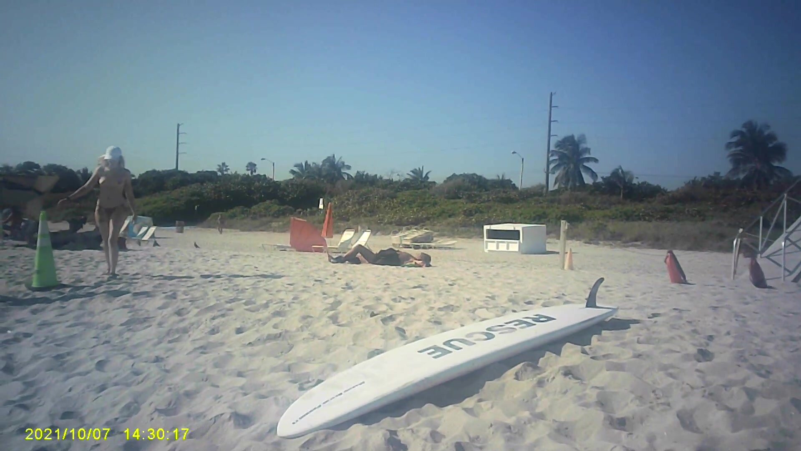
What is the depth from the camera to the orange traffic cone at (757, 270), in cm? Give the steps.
Edges: (750, 257), (761, 288)
Actual size across the view ≈ 37.7 cm
Apparent size = sqrt((761 - 750)^2 + (288 - 257)^2) = 33 px
Focal length ≈ 500 px
Distance from the camera = focal length * actual size / apparent size = 500 * 37.7 / 33 = 571.2 cm
